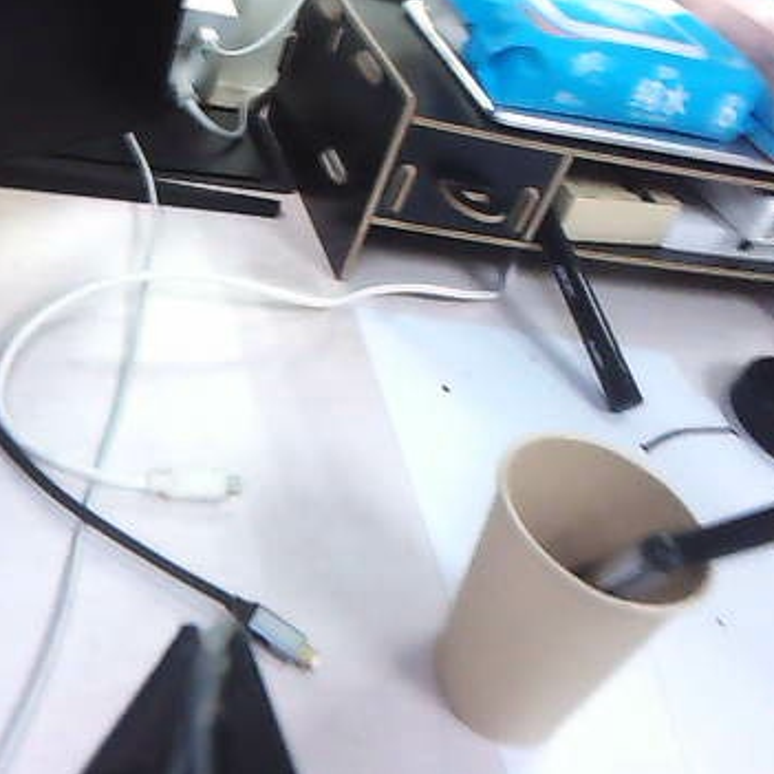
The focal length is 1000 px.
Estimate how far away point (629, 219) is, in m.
0.621
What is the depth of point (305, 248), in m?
0.596
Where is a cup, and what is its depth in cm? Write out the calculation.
Location: (565, 592)
Endpoints: (469, 562), (657, 632)
Apparent span = √((657 - 469)² + (632 - 562)²) = 201 px
Actual span ≈ 6.3 cm
Distance from the camera = focal length · actual span / apparent span = 1000 · 6.3 / 201 = 31.3 cm
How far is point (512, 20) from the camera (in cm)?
54.4
